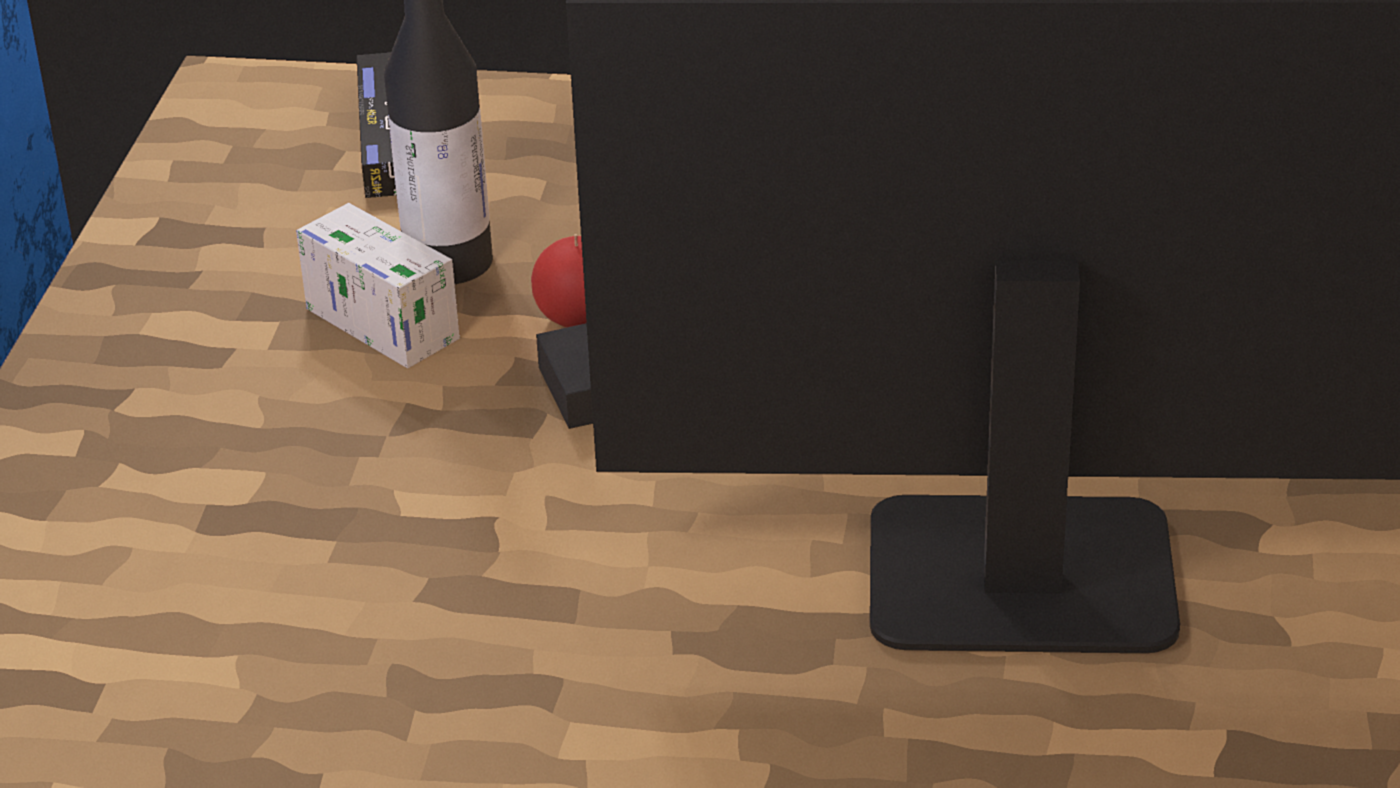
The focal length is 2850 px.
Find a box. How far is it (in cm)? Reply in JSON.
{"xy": [378, 284], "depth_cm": 228.6}
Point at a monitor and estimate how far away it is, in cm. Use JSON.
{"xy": [994, 273], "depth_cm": 191.9}
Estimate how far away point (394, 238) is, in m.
2.325
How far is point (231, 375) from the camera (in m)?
2.313
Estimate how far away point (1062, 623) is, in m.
2.020
